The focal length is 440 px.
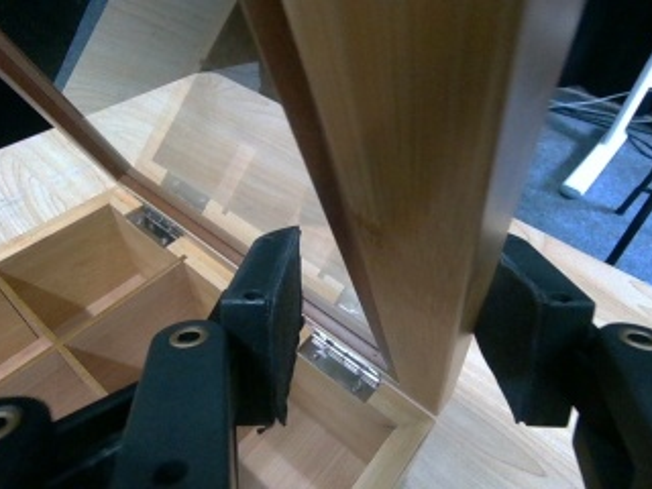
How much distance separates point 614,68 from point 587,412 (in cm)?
198.5

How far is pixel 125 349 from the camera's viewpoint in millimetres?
232

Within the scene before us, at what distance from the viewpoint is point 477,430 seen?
248mm

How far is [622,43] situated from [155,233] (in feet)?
6.23

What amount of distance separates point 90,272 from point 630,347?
28.8 centimetres

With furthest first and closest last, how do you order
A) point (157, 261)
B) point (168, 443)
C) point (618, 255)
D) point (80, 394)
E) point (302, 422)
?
1. point (618, 255)
2. point (157, 261)
3. point (302, 422)
4. point (80, 394)
5. point (168, 443)

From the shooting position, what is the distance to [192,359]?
0.06 m

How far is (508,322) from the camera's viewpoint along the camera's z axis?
83mm

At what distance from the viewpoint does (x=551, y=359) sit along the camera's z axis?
74 mm

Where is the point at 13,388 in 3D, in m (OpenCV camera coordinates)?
(-0.133, 0.061, 0.191)

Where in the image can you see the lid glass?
(206,143)

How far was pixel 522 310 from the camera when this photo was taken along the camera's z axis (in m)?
0.08

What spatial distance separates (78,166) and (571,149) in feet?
5.16

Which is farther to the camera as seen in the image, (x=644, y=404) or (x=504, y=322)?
(x=504, y=322)

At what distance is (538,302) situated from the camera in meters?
0.07

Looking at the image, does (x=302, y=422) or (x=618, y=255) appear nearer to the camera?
(x=302, y=422)

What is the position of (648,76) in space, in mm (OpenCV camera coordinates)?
(974, -507, 1292)

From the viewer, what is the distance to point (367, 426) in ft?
0.65
